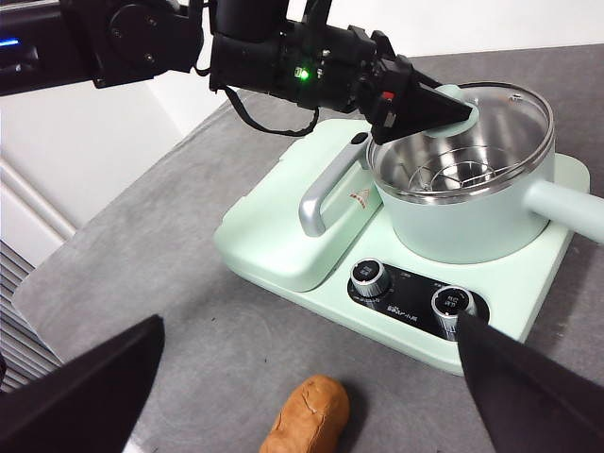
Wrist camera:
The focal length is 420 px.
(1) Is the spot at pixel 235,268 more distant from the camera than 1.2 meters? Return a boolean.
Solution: False
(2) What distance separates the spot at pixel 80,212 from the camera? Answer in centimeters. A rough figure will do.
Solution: The camera is 149 centimeters from the spot at pixel 80,212.
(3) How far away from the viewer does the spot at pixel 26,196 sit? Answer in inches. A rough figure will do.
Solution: Around 53 inches.
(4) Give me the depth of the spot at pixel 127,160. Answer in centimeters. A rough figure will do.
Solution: About 155 centimeters from the camera.
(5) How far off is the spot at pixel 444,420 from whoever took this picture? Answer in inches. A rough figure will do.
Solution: The spot at pixel 444,420 sits about 14 inches away.
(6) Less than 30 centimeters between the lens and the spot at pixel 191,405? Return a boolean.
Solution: False
